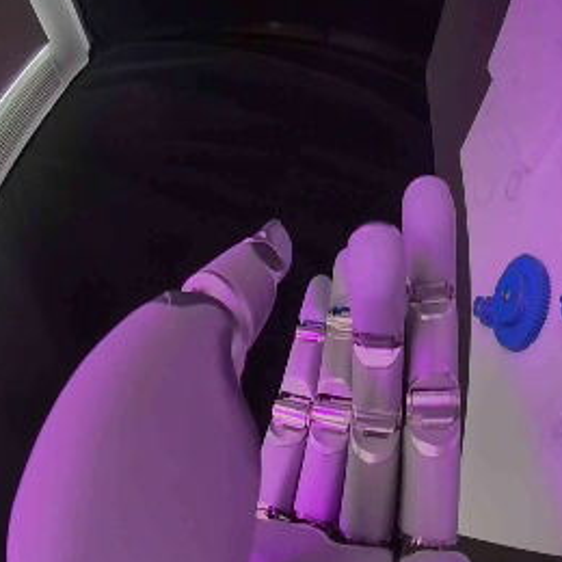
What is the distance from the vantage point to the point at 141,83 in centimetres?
109.6

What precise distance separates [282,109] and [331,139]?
0.20 metres

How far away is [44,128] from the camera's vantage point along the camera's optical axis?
106.1cm

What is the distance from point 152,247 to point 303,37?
3.155 ft

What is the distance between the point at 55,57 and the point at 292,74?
1.23 m

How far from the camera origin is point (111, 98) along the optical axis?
1078mm

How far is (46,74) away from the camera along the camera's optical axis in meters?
1.09

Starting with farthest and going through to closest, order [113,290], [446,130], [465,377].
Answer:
[113,290] → [446,130] → [465,377]

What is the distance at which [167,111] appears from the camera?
3.276ft

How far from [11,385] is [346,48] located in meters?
1.54

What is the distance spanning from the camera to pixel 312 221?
2.572ft

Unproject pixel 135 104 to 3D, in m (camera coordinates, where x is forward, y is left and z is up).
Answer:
(1.036, 0.557, 0.594)

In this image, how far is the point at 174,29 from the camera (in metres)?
1.23

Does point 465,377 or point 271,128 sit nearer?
point 465,377

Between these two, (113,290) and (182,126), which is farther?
(182,126)

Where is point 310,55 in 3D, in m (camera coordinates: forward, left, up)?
(1.101, -0.137, 0.737)

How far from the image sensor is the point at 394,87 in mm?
1026

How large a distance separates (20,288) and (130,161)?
509mm

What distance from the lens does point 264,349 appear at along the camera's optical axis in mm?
645

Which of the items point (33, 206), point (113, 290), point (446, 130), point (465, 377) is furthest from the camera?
point (33, 206)

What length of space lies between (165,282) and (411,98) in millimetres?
1005

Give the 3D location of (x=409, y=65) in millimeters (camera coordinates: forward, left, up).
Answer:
(1048, -525, 699)

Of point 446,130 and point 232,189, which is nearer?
point 446,130
